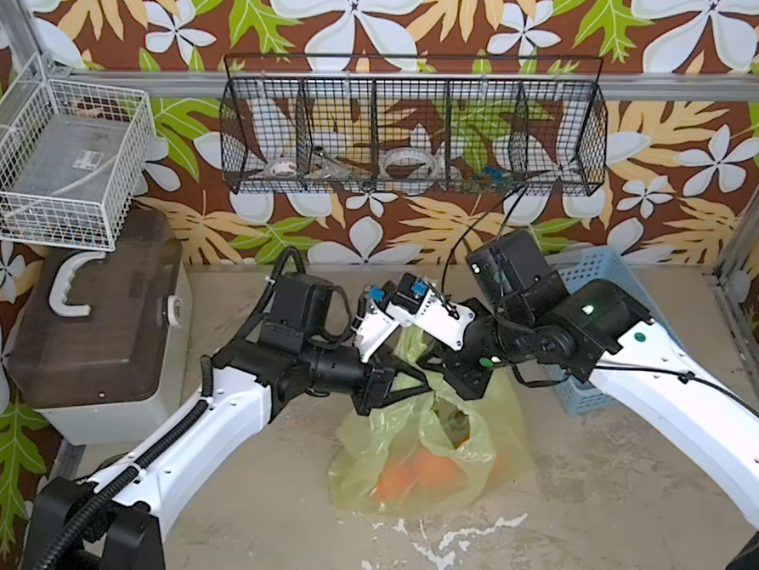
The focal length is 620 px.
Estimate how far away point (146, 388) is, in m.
0.888
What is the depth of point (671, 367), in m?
0.504
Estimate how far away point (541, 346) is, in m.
0.550
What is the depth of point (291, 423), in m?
1.014
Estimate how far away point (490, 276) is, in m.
0.595
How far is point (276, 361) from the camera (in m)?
0.624
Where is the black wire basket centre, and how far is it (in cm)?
(377, 126), 98.8 cm
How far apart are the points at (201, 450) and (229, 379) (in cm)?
9.3
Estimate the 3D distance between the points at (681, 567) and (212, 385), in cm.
69.5
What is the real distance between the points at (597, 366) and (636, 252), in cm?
80.0
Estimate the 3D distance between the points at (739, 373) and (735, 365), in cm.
1.8
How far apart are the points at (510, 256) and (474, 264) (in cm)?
4.3
